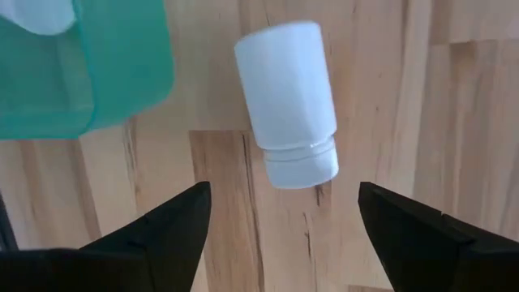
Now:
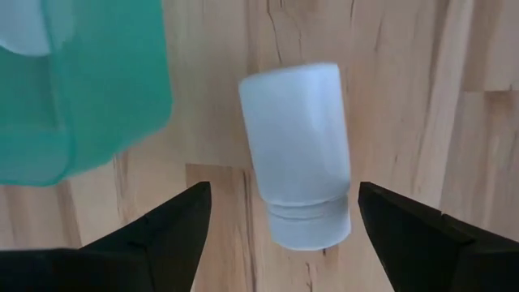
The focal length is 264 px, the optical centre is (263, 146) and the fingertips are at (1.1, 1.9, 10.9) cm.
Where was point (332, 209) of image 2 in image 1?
[321, 148]
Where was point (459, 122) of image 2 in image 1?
[429, 72]
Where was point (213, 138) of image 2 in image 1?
[213, 105]
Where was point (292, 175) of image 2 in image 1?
[284, 121]
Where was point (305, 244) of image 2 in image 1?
[299, 182]
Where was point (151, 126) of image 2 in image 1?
[156, 94]
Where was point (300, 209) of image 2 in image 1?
[293, 151]
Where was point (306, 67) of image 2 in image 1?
[291, 25]
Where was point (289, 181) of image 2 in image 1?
[282, 127]
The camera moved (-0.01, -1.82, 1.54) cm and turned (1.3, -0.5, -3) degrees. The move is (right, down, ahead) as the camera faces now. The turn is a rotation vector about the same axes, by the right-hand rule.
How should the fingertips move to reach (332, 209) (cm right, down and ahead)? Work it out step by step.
In image 1: (321, 148)
Lens distortion: small
With the camera's turn undone = (321, 148) rotated by (-1.3, 0.5, 3) degrees = (323, 157)
Shift in y = 157 − 209 = -52 px
Pixels from centre = 157 − 146 = 11 px
Depth = (focal length × move down − pixels from centre × move ahead) / shift = (264 × (-1.82) − 11 × 1.54) / (-52) = (-480.48 − 16.94) / (-52) = -497.42 / (-52) = 9.6 cm
Right of the camera = (x − centre x) × depth / focal length = (332 − 263) × 9.6 / 264 = 2.5 cm
Down from the camera = (y − centre y) × depth / focal length = (209 − 146) × 9.6 / 264 = 2.3 cm
Offset = (right, down, depth) − fingertips = (2.5, 2.3, 9.6) − (1.1, 1.9, 10.9) = (1.4, 0.4, -1.3) cm
Would closing now pinch that exact spot? yes
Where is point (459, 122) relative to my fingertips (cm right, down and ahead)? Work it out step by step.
In image 1: (429, 72)
Lens distortion: small
With the camera's turn undone = (429, 72) rotated by (-1.3, 0.5, 3) degrees = (435, 87)
Shift in y = 87 − 122 = -35 px
Pixels from centre = 87 − 146 = -59 px
Depth = (focal length × move down − pixels from centre × move ahead) / shift = (264 × (-1.82) − (-59) × 1.54) / (-35) = (-480.48 − (-90.86)) / (-35) = -389.62 / (-35) = 11.1 cm
Right of the camera = (x − centre x) × depth / focal length = (459 − 263) × 11.1 / 264 = 8.2 cm
Down from the camera = (y − centre y) × depth / focal length = (122 − 146) × 11.1 / 264 = -1.0 cm
Offset = (right, down, depth) − fingertips = (8.2, -1.0, 11.1) − (1.1, 1.9, 10.9) = (7.1, -2.9, 0.2) cm
Would closing now pinch that exact spot? no
